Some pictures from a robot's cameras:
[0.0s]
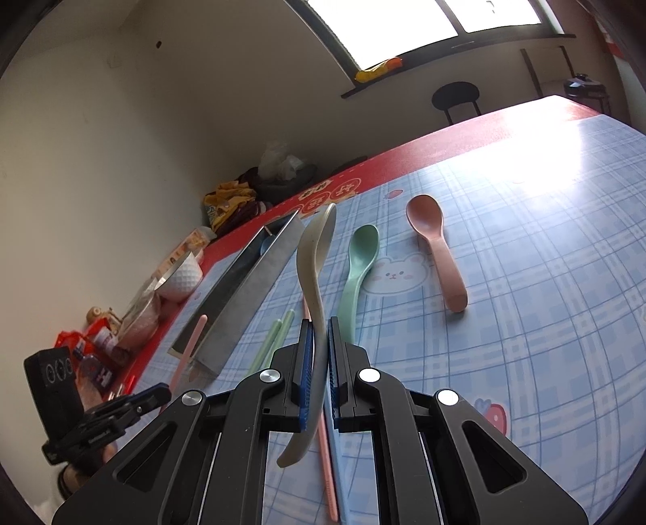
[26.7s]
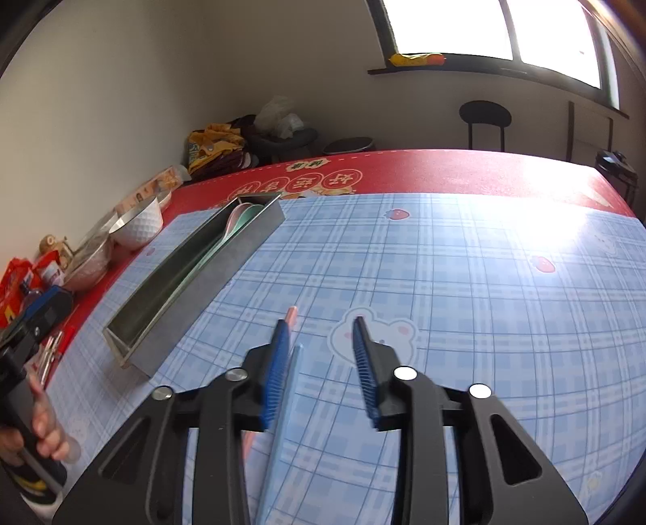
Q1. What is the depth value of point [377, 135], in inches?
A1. 41.5

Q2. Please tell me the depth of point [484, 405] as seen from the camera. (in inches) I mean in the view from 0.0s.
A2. 3.7

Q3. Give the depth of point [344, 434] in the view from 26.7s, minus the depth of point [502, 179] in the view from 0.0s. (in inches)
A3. -3.4

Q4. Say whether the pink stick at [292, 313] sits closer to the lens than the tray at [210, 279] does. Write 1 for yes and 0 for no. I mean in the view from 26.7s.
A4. 1

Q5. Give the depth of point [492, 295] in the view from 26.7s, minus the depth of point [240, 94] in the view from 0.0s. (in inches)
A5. -36.6

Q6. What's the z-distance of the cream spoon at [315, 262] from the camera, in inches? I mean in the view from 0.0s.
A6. 5.1

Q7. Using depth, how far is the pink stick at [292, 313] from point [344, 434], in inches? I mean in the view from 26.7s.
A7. 4.4

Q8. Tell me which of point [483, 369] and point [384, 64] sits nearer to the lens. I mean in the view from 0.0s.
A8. point [483, 369]

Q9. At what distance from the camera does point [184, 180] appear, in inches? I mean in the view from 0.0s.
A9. 41.8

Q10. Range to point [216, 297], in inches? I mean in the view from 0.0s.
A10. 13.8

